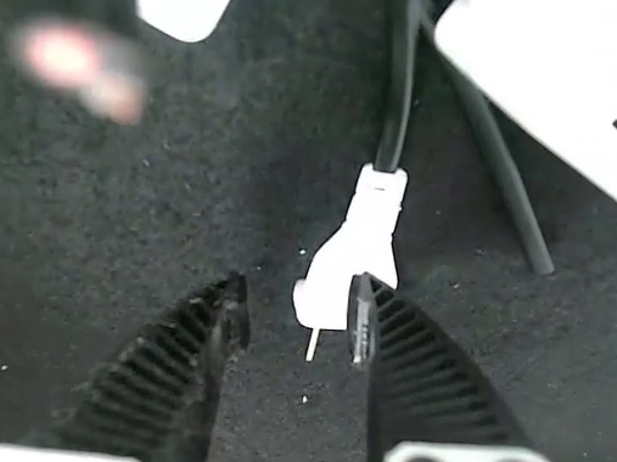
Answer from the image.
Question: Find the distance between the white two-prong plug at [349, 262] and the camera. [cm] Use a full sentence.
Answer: The range from the camera to the white two-prong plug at [349, 262] is 12.3cm.

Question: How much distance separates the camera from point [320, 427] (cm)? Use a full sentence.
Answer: The distance between the lens and point [320, 427] is 16.7cm.

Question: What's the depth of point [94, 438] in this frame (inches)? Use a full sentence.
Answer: The distance from the camera to point [94, 438] is 3.2in.

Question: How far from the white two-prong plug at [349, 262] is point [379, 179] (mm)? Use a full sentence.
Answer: The distance separating point [379, 179] and the white two-prong plug at [349, 262] is roughly 23mm.

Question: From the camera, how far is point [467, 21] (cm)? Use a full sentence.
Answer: The range from the camera to point [467, 21] is 7.9cm.

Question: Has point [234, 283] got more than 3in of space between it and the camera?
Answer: yep

